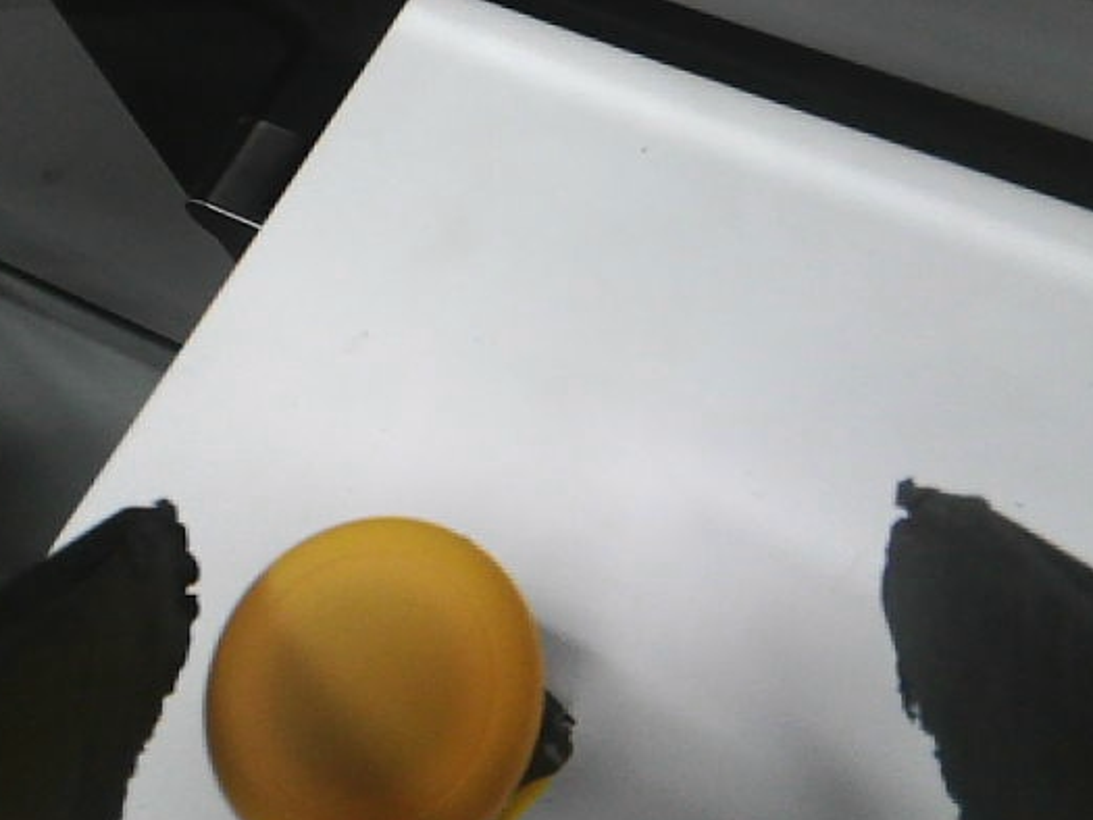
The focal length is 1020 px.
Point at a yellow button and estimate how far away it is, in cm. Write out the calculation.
Position in the image: (375, 689)
Endpoints: (209, 697), (542, 697)
Size in the image = 542 - 209 = 333 px
Actual size ≈ 3.7 cm
Depth = focal length · actual size / size in the image = 1020 · 3.7 / 333 = 11.3 cm
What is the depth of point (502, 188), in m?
0.23
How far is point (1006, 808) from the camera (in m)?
0.08
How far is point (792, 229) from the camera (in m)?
0.22
